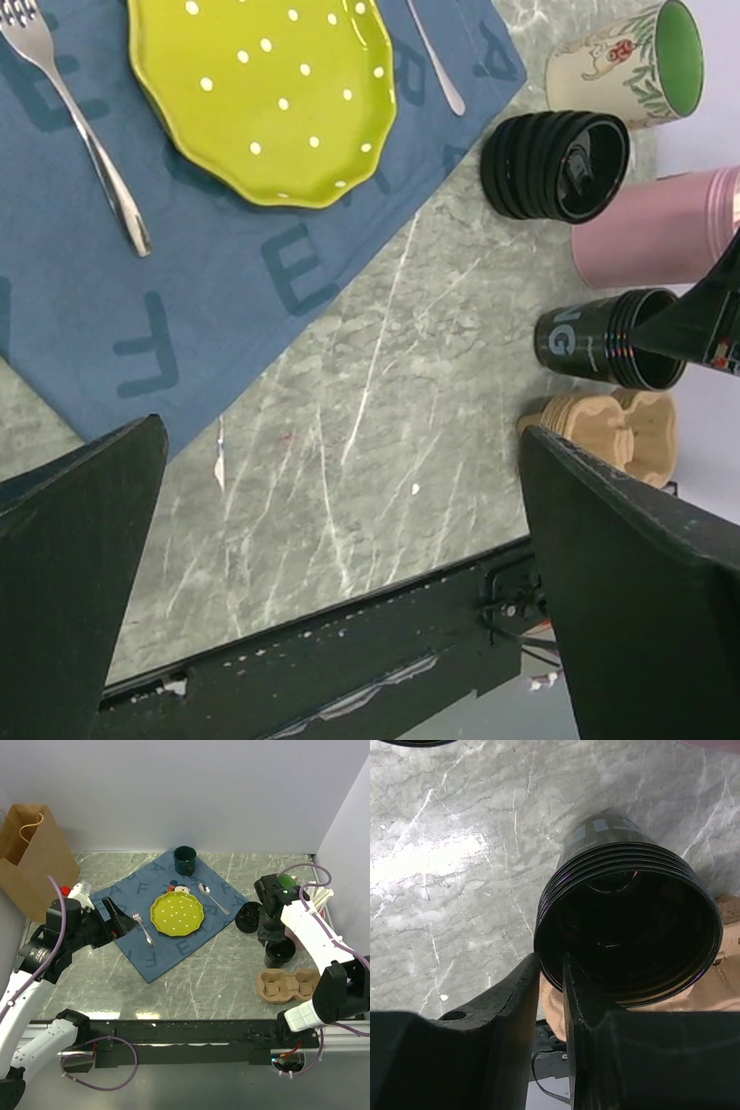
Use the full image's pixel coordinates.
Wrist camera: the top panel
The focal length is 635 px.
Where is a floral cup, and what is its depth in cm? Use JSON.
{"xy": [626, 62], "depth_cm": 55.8}
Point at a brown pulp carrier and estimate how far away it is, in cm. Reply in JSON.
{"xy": [611, 425], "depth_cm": 60.4}
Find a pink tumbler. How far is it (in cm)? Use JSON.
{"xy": [659, 235], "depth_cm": 59.4}
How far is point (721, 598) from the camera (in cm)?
6.5
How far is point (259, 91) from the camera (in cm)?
40.2
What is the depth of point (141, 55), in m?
0.346
